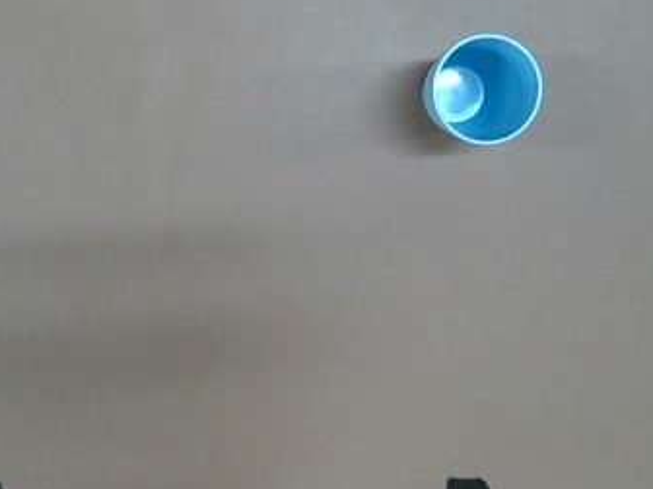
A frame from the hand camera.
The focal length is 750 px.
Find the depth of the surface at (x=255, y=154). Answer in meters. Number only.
0.653
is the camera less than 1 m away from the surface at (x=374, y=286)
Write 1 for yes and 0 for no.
1
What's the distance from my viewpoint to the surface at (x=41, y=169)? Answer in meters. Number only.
0.647
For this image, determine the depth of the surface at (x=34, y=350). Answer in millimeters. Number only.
674
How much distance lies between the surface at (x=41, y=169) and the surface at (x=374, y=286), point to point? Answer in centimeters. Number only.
31.2
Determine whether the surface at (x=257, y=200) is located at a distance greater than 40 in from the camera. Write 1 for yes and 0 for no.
0
